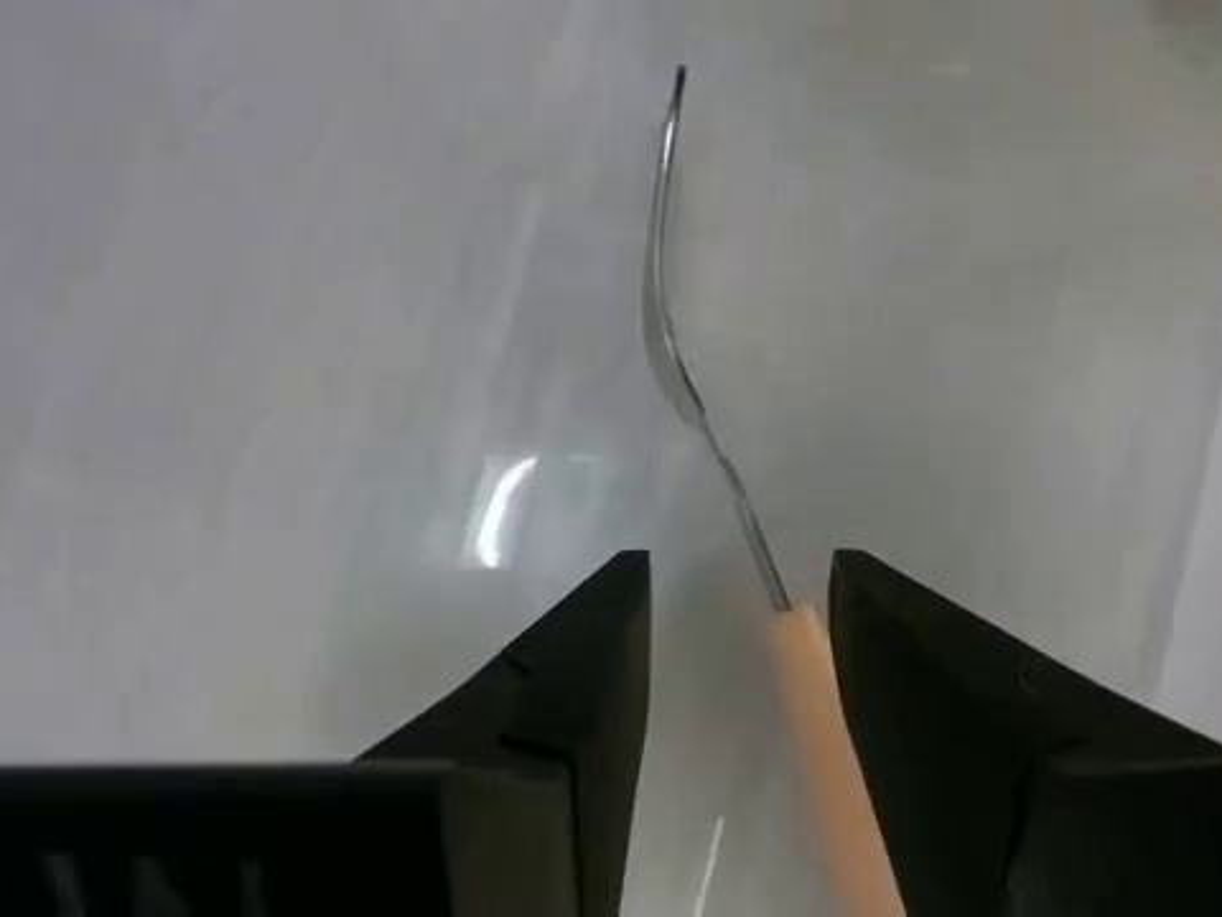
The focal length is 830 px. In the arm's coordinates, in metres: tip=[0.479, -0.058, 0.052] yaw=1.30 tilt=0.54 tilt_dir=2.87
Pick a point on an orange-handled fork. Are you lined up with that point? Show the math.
Orange-handled fork: at (815, 701)
Where the gripper would land: (736, 597)
Gap right in the picture ≈ 0.016 m
Gap up in the picture ≈ -0.019 m
Picture right, in the arm's axes = (cos(yaw), sin(yaw)) = (cos(1.30), sin(1.30)) = (0.267, 0.964)
Picture up, in the arm's axes = (-sin(yaw), cos(yaw)) = (-0.964, 0.267)
Move = gap right · picture right + gap up · picture up = 0.016 · (0.267, 0.964) + (-0.019) · (-0.964, 0.267) = (0.023, 0.010) m
Goal = tip + move = (0.479, -0.058) + (0.023, 0.010) = (0.502, -0.048) m
Length of the move = √(0.023² + 0.010²) = 0.025 m
Lined up (within 0.02 m)? 0.025 ≥ 0.02, so no
